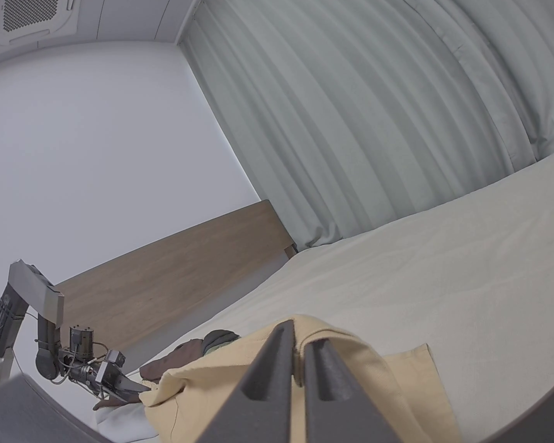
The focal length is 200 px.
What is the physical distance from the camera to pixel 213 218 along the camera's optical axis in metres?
1.243

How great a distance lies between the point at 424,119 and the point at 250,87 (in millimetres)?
1139

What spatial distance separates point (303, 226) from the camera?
4.412 feet

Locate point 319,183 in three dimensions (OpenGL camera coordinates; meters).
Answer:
(0.255, 0.232, -1.185)

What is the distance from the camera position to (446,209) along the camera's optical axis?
0.654 metres

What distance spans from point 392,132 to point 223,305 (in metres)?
1.249

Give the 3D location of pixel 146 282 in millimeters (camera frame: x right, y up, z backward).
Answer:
(-654, -303, -886)

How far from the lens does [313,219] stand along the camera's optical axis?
1295 mm

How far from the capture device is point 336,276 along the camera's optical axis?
687 millimetres

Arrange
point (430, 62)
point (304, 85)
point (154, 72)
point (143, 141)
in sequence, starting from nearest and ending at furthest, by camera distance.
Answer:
point (430, 62), point (304, 85), point (143, 141), point (154, 72)

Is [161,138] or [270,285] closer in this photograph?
[270,285]

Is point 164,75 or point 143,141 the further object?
point 164,75

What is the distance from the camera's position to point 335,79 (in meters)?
0.872

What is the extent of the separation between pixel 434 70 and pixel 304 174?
0.910m

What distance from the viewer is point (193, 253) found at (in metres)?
1.083

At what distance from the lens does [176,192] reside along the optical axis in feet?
3.976

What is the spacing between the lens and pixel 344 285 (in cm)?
58.4

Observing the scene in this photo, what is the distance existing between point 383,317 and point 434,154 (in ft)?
2.553

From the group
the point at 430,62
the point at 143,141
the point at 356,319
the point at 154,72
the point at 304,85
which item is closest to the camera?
the point at 356,319

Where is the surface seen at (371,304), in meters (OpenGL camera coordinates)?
(0.214, -0.191, -0.409)

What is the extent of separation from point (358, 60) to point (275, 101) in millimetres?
575

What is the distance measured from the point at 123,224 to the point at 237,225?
0.678 metres

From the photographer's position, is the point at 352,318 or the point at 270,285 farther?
the point at 270,285
